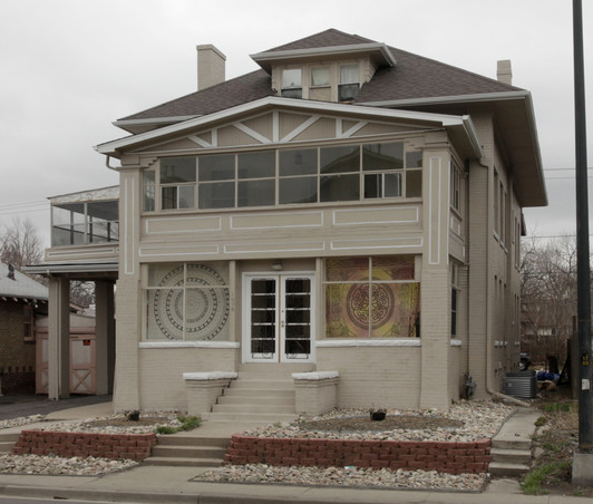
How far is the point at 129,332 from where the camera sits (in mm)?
19770

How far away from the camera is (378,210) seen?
18.4m

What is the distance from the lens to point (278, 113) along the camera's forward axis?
1920 centimetres

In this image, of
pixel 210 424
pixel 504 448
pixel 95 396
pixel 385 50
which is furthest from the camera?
pixel 95 396

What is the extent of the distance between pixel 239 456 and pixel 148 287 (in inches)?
262

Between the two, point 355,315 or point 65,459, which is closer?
point 65,459

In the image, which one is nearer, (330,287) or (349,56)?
(330,287)

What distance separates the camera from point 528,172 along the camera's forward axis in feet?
93.1

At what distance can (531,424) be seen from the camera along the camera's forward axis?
16154 millimetres

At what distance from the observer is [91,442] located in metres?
15.1

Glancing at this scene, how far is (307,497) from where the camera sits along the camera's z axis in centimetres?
1185

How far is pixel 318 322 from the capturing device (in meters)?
18.6

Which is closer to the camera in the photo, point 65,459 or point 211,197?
point 65,459

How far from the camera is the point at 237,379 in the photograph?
18981 millimetres

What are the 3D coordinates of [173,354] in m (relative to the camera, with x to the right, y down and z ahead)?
(-2.66, 2.20, 19.54)

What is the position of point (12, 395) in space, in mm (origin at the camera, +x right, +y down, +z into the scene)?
(-9233, 4660, 29456)

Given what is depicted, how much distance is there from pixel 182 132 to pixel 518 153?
34.5 ft

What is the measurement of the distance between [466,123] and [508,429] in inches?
239

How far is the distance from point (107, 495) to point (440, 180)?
9.07 meters

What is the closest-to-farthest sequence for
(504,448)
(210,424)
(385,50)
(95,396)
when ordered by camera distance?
1. (504,448)
2. (210,424)
3. (385,50)
4. (95,396)

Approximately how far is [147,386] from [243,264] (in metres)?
3.35

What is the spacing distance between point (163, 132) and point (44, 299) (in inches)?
546

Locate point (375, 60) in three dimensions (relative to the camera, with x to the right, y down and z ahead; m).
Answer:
(1.98, -4.81, 22.64)
